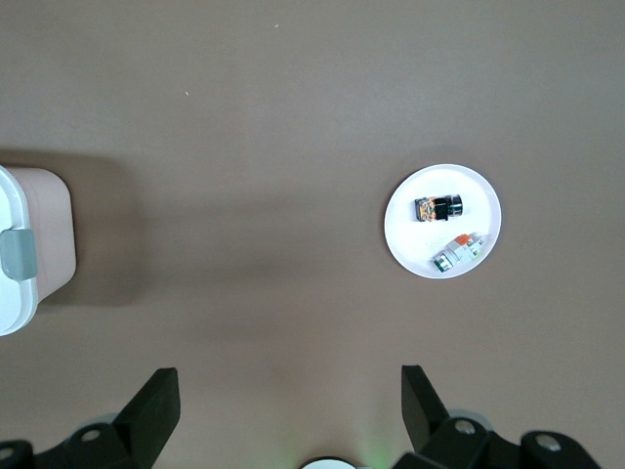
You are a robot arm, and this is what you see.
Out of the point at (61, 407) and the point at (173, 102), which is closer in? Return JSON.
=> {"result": "point at (173, 102)"}
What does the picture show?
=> A gripper's black fingers are over a plain grey-brown surface with a white plate holding small items and a pale container at the left edge.
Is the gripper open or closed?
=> It is open
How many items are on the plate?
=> Two
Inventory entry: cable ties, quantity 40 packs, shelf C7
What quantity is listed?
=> 40 packs
